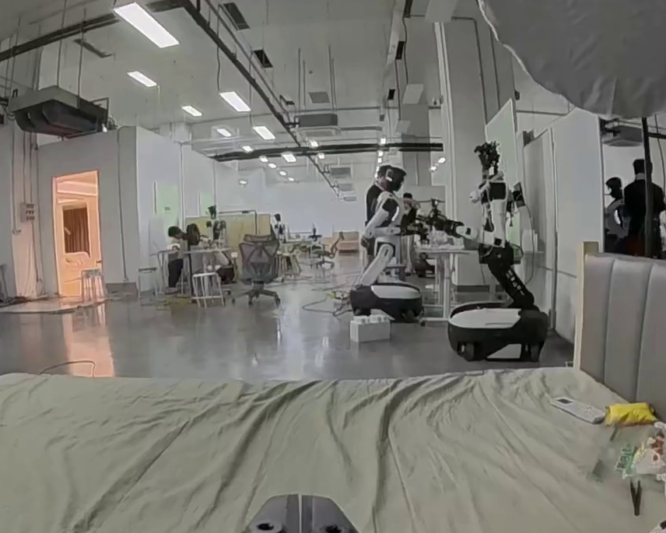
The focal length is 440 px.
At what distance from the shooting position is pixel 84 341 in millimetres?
3924

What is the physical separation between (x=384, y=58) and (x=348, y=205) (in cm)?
310.5

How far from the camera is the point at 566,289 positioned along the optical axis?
10.431 feet

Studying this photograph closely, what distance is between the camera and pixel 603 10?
0.951 m

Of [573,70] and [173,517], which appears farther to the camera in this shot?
[573,70]

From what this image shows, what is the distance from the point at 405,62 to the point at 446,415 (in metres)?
7.572

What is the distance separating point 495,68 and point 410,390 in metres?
6.204

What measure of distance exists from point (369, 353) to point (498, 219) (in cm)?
136.8

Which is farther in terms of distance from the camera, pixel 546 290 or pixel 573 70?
pixel 546 290

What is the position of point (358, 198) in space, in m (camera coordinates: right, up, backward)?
(0.431, 1.157, -7.407)

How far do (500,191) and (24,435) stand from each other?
283.5 cm

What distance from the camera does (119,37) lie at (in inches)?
264.09

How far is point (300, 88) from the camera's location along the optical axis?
830.4 centimetres

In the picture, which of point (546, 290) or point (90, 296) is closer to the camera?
point (546, 290)

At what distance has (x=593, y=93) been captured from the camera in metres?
1.145

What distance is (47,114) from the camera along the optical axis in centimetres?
596.6

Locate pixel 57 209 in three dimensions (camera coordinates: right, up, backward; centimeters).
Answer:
(-498.1, 114.6, -698.8)

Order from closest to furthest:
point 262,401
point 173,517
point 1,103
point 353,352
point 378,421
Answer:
point 173,517, point 378,421, point 262,401, point 353,352, point 1,103

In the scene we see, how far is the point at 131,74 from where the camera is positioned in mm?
7452

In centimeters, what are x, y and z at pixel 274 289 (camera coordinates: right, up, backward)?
(-84.2, -32.0, -629.1)

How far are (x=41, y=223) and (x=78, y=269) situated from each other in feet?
3.875

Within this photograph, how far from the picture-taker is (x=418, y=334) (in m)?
3.834

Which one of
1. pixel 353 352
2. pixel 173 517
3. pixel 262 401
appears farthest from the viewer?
pixel 353 352
